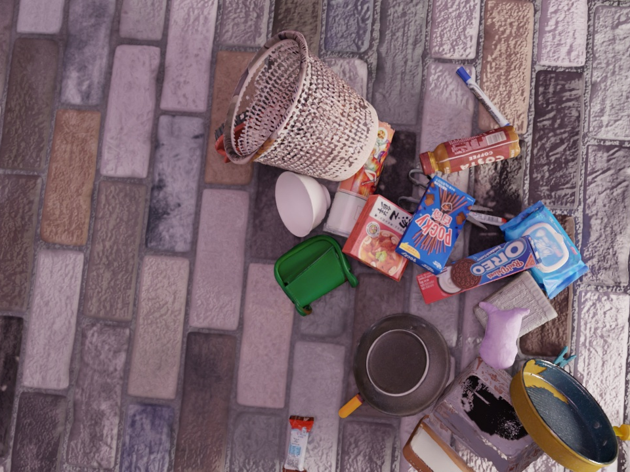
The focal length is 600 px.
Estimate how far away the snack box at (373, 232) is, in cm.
104.6
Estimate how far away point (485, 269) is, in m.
1.01
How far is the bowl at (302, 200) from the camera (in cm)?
107.4
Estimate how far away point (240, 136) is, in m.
1.06
